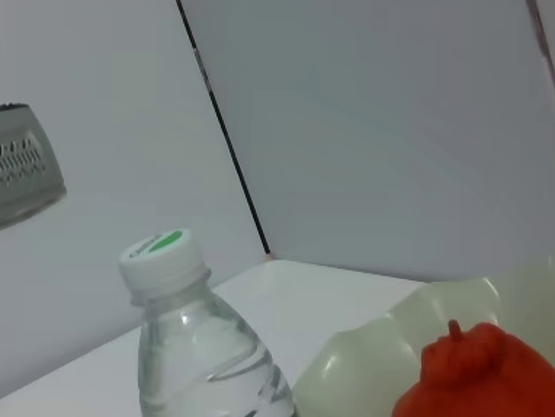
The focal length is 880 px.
Distance of the bottle at (218, 403) from the lens? (in m)
0.334 metres
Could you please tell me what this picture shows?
A clear plastic bottle stands on a white surface near a pale, wavy-edged dish with a red-orange object, with part of a grey device at the left edge.
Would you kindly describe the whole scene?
A transparent bottle with a white cap stands in the foreground, and to its right is a pale greenish-white dish with a scalloped rim holding a lumpy red-orange object with a short stem. They sit on a white surface in front of plain pale grey panels with a dark line running between them. Part of a grey, ridged object, possibly a gripper finger, enters from the left edge.
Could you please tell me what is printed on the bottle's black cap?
The cap is white, with a green mark and some dark lettering.
